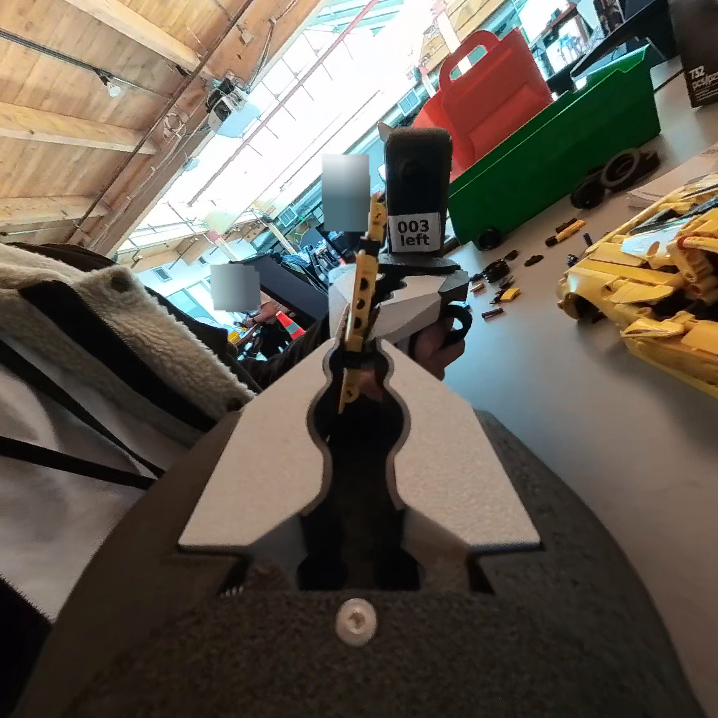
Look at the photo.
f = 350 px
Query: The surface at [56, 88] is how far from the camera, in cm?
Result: 350.8 centimetres or so.
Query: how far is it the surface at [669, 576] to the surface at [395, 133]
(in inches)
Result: Best guess: 10.6 inches.
